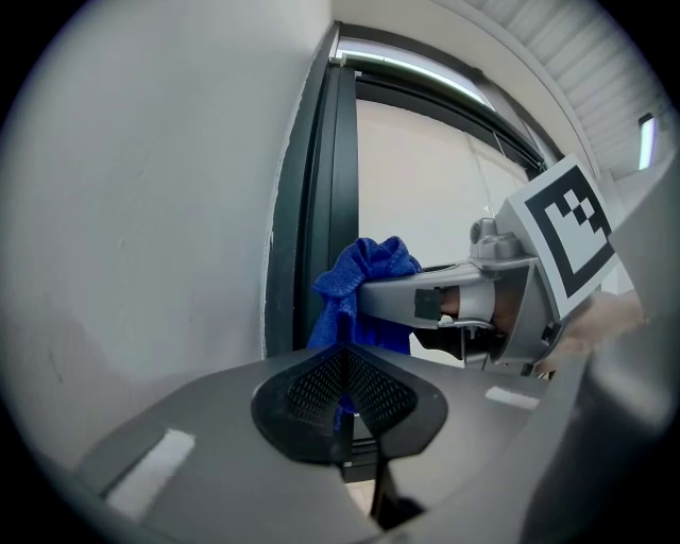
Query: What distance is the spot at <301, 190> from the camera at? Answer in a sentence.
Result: The estimated depth of the spot at <301, 190> from the camera is 16.9 cm.
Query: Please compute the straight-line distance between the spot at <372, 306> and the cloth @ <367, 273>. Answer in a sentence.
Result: The Euclidean distance from the spot at <372, 306> to the cloth @ <367, 273> measures 2.5 cm.
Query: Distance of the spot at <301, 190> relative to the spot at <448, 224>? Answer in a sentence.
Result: Measured in 3D, the distance from the spot at <448, 224> to the spot at <301, 190> is 30.1 cm.
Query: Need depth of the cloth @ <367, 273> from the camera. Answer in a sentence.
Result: The distance between the camera and the cloth @ <367, 273> comes out to 12.1 cm.
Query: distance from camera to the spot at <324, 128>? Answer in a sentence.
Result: In this image, the depth of the spot at <324, 128> is roughly 19.1 cm.
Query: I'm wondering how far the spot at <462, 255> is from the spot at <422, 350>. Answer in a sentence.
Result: The real-world distance between the spot at <422, 350> and the spot at <462, 255> is approximately 21.0 cm.
